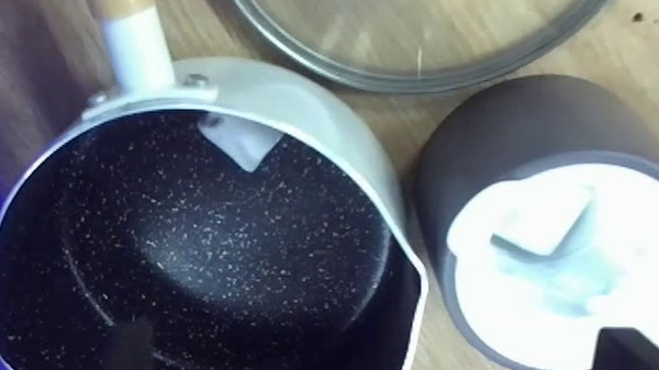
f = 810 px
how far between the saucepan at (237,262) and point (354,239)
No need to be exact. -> 6 cm.
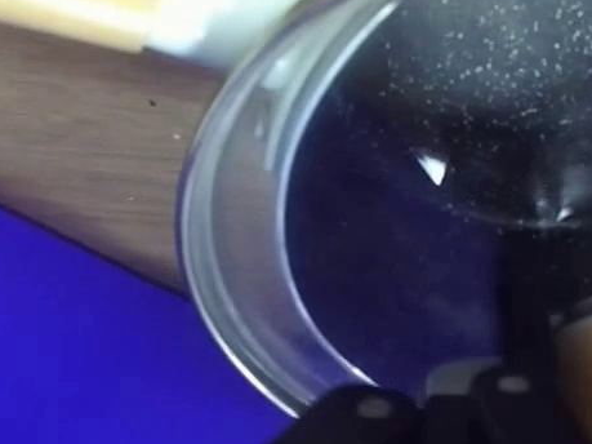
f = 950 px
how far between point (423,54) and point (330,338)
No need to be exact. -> 6 cm.
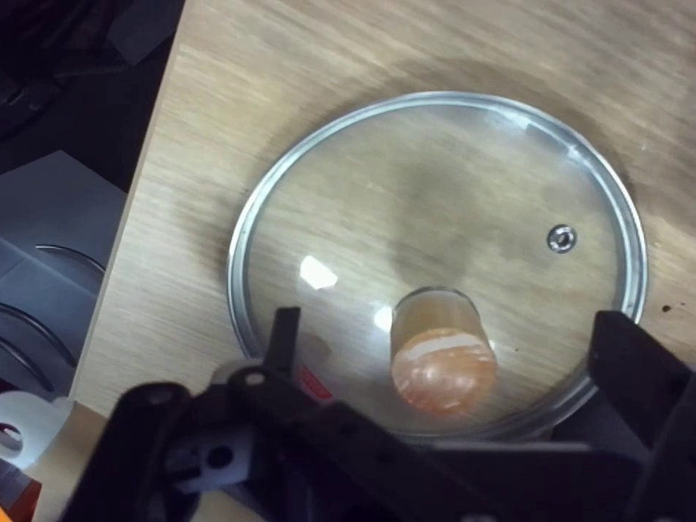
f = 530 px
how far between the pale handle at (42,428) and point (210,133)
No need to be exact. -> 12 cm.
